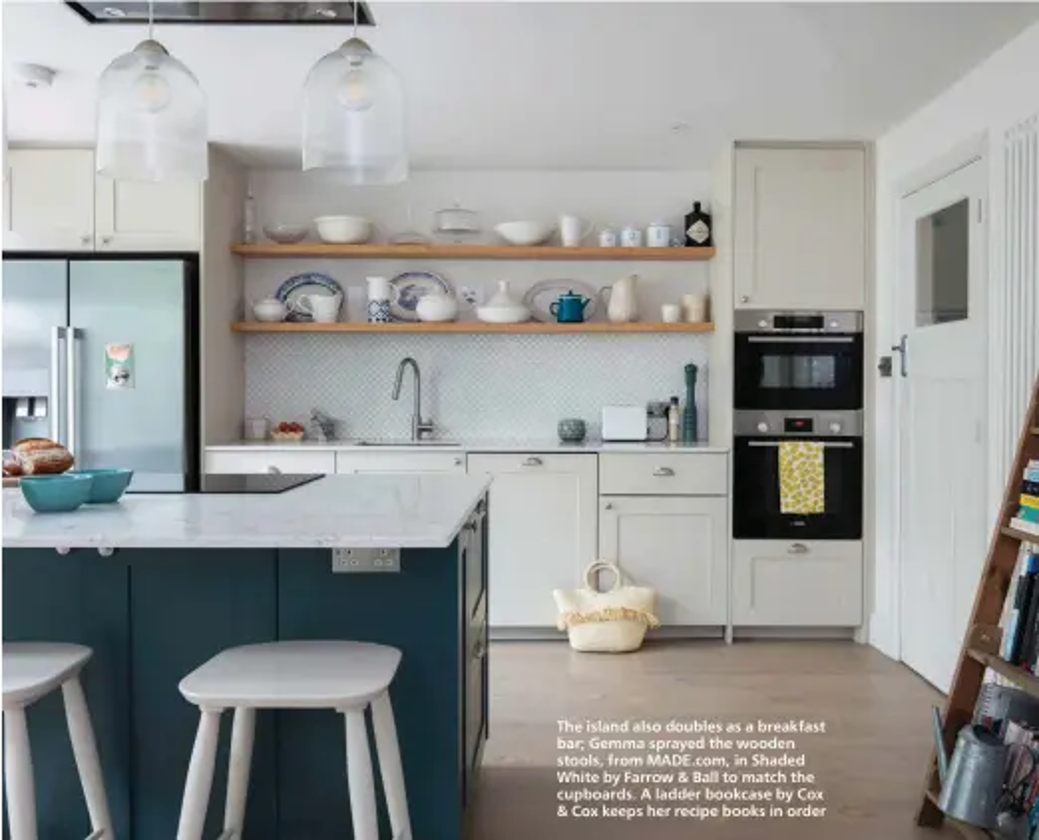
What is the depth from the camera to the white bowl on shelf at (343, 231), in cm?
477.0
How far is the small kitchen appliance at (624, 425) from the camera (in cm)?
484.8
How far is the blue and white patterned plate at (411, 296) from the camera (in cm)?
502.3
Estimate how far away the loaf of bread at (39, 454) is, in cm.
238.1
